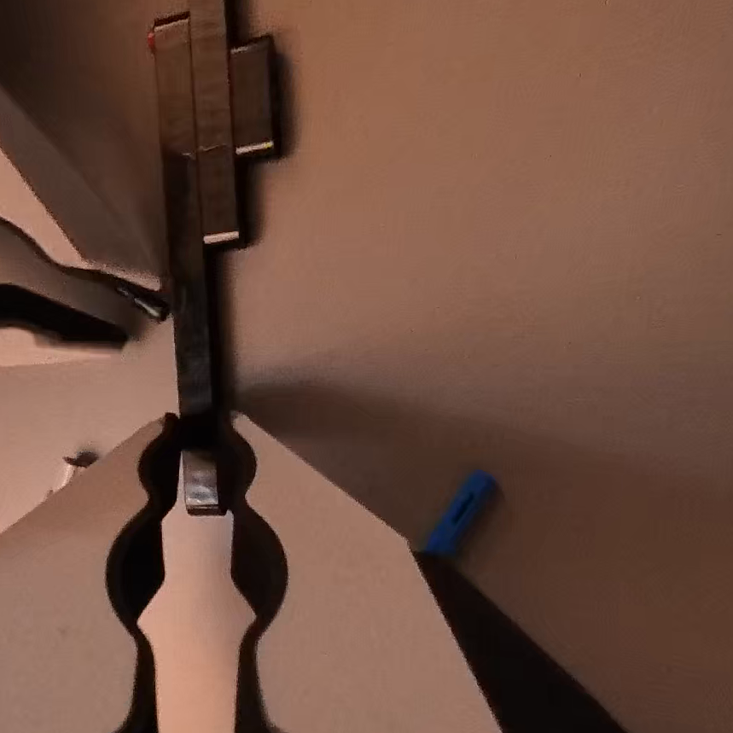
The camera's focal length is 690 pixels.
Operator: Please tell me the depth of the surface at (679, 342) as seen from the camera. (in mm)
Robot: 142
Operator: What's the camera depth reading for the surface at (418, 331)? (in mm)
Robot: 148
Operator: How far does the camera sit from the surface at (388, 561)? (in mm)
Robot: 93
Operator: What's the depth to the surface at (724, 108)? (in mm)
Robot: 143
Operator: How far away does the surface at (439, 581) sit from the point where this was shot? (in mm)
Robot: 91
Operator: Find the depth of the surface at (276, 666). (in mm)
Robot: 72
